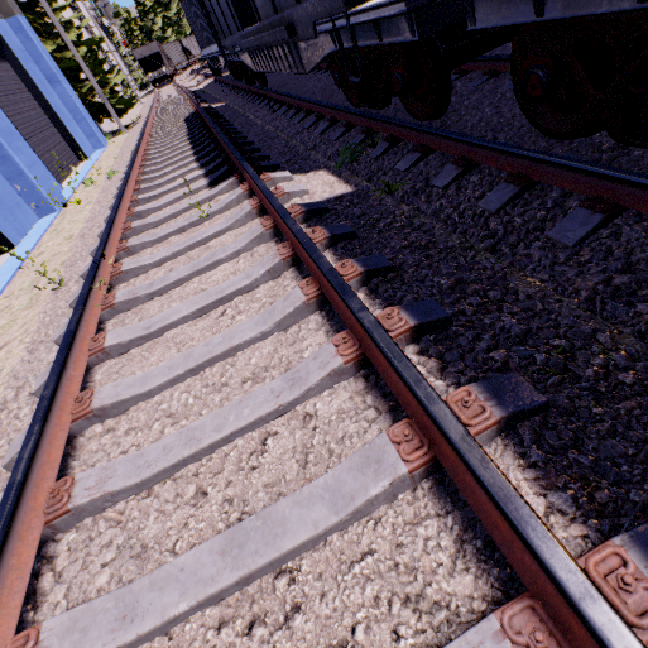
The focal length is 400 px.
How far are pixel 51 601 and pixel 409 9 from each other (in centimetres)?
465

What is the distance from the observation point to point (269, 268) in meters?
3.52

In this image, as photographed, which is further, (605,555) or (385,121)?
(385,121)

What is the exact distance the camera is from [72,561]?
2138mm

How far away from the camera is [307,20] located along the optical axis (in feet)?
17.3

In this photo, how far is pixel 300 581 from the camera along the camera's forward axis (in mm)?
1674

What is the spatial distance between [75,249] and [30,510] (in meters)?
5.79

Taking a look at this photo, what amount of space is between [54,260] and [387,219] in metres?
5.92

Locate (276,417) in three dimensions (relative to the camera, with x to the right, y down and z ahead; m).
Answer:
(-0.27, 0.53, 2.36)

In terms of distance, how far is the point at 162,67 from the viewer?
153ft

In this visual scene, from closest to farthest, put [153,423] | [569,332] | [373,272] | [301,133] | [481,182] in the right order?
[569,332]
[153,423]
[373,272]
[481,182]
[301,133]

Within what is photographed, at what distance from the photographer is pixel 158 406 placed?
2.82 metres

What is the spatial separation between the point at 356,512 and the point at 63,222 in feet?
31.8

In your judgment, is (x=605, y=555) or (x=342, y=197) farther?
(x=342, y=197)

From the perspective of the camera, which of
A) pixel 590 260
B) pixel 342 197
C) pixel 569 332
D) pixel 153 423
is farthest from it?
pixel 342 197

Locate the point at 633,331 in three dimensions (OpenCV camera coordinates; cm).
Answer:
(160, 4, 203)

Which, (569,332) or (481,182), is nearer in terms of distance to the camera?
(569,332)

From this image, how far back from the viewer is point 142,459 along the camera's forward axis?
2388 mm

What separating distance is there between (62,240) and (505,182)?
7845 millimetres

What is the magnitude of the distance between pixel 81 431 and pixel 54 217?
868 centimetres

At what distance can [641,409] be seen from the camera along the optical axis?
5.65 ft

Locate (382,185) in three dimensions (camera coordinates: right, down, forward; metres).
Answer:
(0.66, -1.58, 4.49)

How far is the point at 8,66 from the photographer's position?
13.9 m
